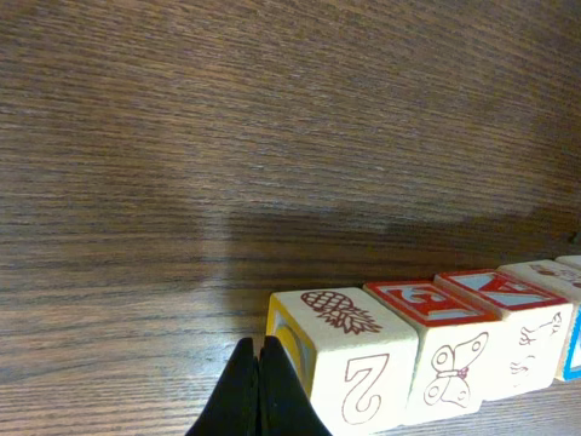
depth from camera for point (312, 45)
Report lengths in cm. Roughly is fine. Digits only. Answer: 10
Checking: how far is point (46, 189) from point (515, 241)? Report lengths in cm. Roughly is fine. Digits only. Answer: 16
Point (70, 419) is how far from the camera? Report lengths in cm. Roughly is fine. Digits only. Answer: 10
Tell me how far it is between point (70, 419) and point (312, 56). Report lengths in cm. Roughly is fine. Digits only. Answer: 12
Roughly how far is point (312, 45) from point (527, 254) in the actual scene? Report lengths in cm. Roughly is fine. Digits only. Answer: 12
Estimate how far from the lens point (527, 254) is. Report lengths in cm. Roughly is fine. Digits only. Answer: 16
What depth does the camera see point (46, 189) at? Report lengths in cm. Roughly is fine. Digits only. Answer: 9
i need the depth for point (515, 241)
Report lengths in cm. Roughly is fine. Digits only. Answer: 16
